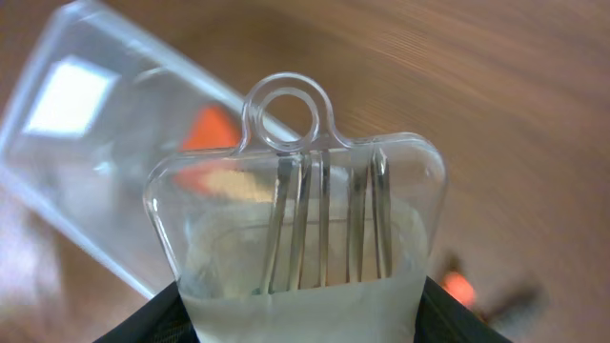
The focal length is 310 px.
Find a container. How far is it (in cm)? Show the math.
Location: (109, 99)
Opposite edges: (59, 229), (174, 51)
Size in pixels = √((174 − 59)² + (229 − 51)²) = 212 px
Physical size ≈ 28.0 cm
Distance = focal length × physical size / size in pixels = 310 × 28.0 / 212 = 40.9 cm
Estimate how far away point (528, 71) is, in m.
0.299
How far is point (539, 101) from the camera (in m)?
0.298
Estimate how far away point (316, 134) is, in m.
0.329
